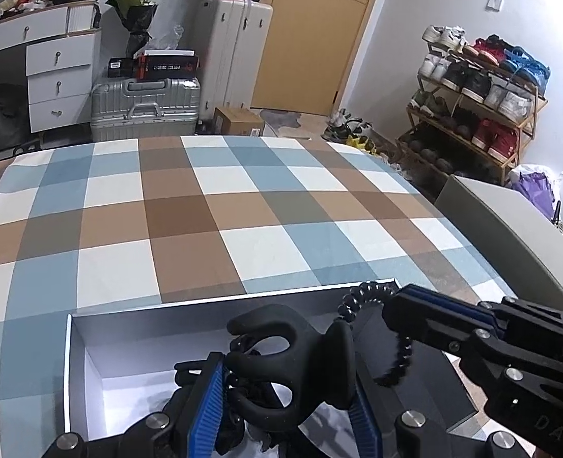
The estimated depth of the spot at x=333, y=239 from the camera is 31.5 cm.
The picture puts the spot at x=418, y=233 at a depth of 37.4 cm.
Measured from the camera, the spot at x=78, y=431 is 8.3 cm away.
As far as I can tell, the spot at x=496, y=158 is 114.0 cm from the camera.
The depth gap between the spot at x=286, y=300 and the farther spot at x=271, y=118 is 187.5 cm.
